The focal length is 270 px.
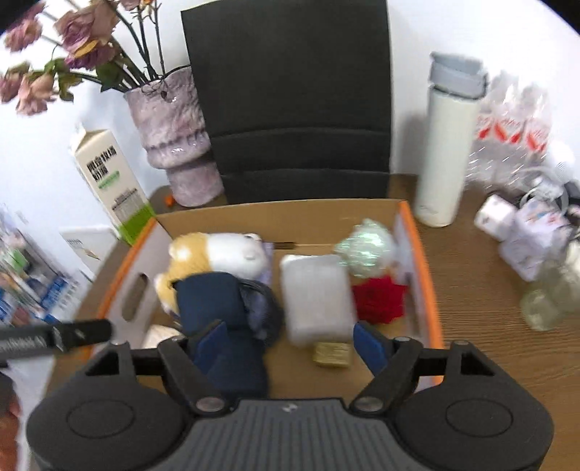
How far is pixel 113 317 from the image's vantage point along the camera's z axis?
255mm

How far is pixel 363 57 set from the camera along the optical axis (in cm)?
22.6

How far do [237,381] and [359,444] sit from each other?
0.613 feet

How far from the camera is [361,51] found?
0.727 ft

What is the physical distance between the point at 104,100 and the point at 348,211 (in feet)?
1.875

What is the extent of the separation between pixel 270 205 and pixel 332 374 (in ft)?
0.649

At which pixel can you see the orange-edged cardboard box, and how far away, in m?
(429, 291), 0.204 m

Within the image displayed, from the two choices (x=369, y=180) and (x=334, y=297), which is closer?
(x=334, y=297)

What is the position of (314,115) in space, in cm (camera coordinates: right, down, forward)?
(2.9, -18.3, 30.1)

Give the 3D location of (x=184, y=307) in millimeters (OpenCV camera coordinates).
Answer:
(-105, 45, 248)

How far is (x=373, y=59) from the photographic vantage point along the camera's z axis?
22.4cm

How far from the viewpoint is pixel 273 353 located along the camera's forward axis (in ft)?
0.872

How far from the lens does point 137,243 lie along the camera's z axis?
309 mm

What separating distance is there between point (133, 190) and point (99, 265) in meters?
0.849

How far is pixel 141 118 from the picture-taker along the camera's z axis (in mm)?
315

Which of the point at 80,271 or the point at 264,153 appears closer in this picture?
the point at 264,153

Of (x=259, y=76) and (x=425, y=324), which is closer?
(x=425, y=324)

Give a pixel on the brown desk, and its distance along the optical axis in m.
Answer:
(489,308), 0.251 m

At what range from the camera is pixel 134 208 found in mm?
396
